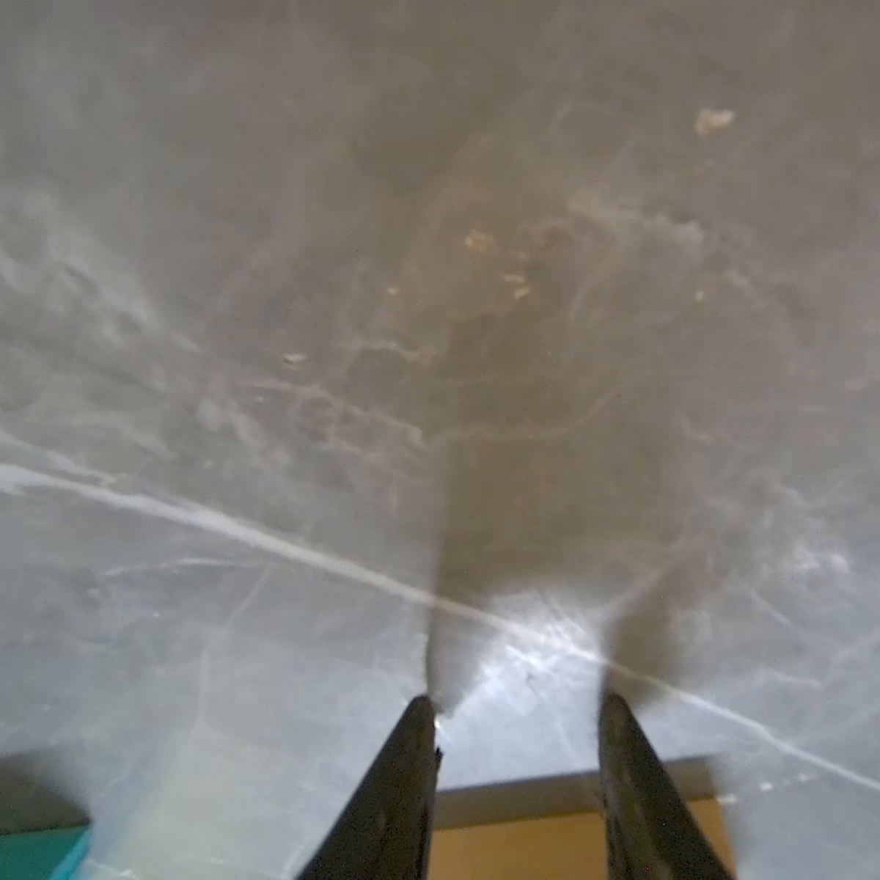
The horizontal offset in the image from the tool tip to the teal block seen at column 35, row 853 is 11 centimeters to the left.
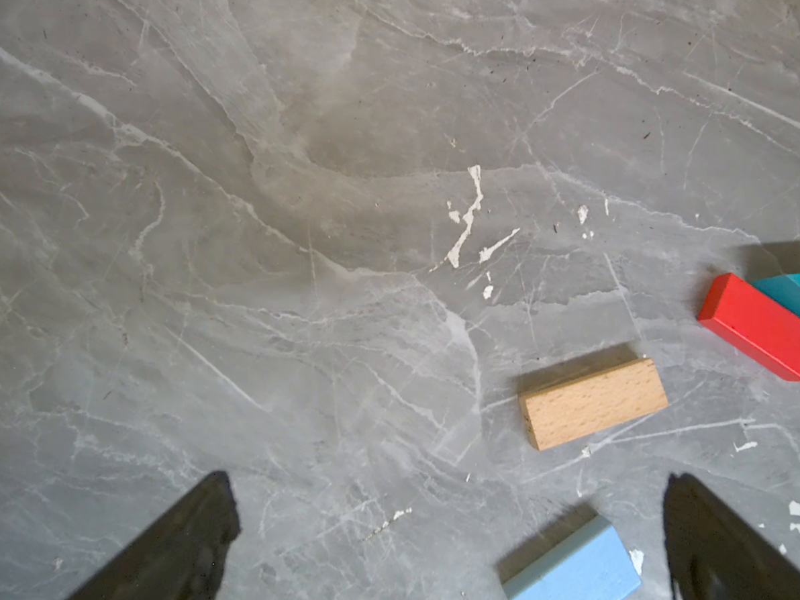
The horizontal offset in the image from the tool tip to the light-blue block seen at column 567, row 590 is 6 centimeters to the right.
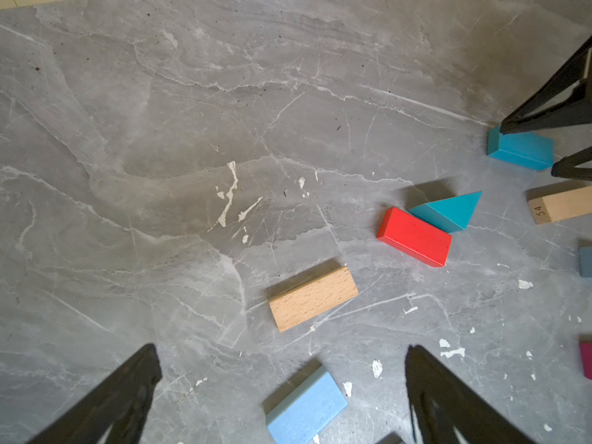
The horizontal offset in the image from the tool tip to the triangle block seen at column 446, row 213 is 15 centimeters to the right.
